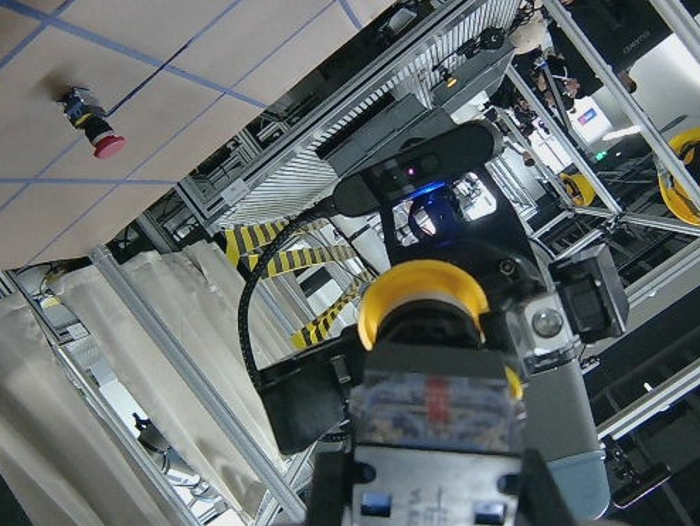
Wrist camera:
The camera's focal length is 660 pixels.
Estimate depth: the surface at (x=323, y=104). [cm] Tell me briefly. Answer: About 186.9 cm from the camera.
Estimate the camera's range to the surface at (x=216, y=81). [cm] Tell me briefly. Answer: It's roughly 101.1 cm from the lens.
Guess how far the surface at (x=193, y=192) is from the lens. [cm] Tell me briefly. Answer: Approximately 203.7 cm.
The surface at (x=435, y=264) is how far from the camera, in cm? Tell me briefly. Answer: The depth is 19.3 cm.
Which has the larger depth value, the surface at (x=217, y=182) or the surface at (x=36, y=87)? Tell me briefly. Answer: I'd go with the surface at (x=217, y=182).
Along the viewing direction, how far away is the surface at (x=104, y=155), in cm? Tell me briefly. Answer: Approximately 77.8 cm.
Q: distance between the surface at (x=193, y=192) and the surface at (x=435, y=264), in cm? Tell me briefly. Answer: My estimate is 192.4 cm.
